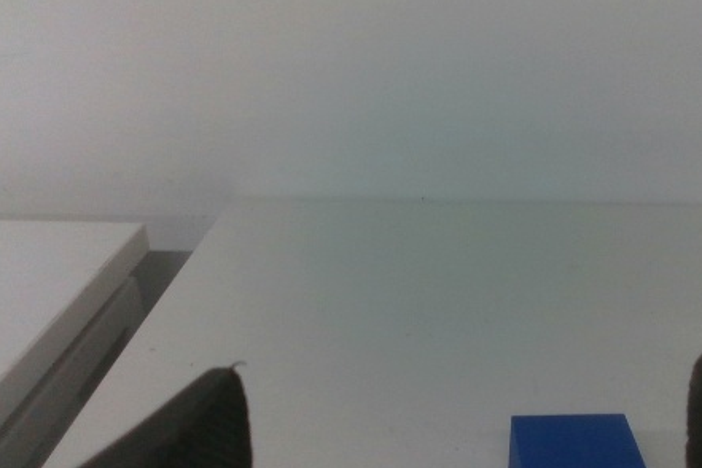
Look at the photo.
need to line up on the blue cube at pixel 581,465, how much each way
Approximately 52 mm right and 121 mm down.
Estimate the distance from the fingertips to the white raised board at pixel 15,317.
About 447 mm straight-line.
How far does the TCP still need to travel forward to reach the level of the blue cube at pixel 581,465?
That'd be 137 mm.
